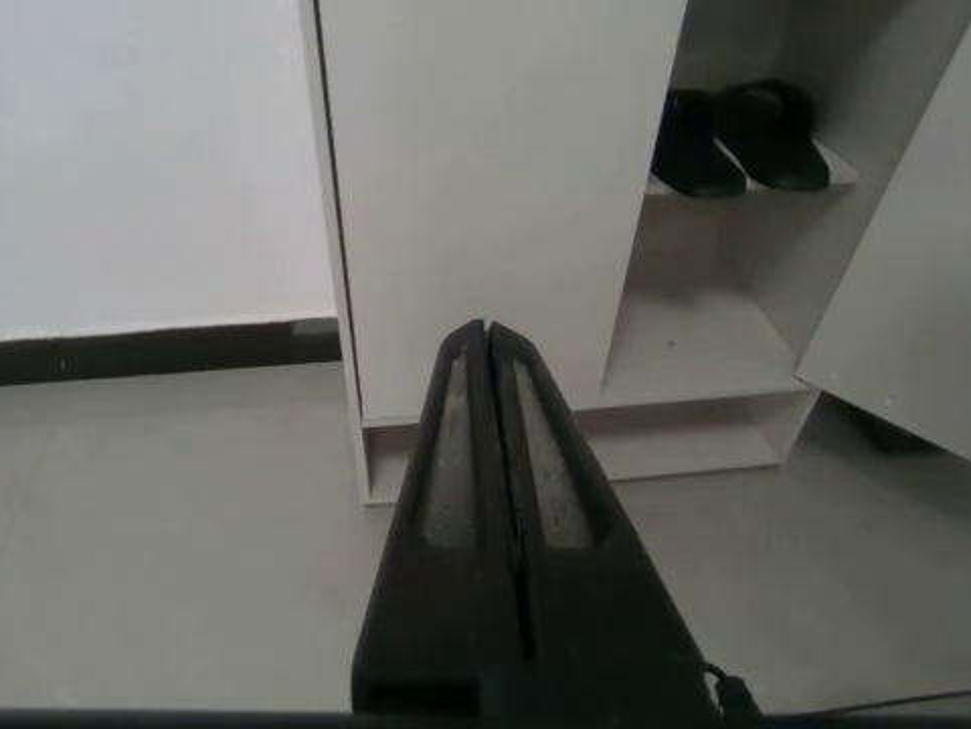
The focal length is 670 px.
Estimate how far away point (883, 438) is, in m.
0.799
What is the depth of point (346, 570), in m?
0.668
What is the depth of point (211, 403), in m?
0.829
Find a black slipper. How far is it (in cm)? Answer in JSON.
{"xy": [765, 112], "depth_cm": 64.7}
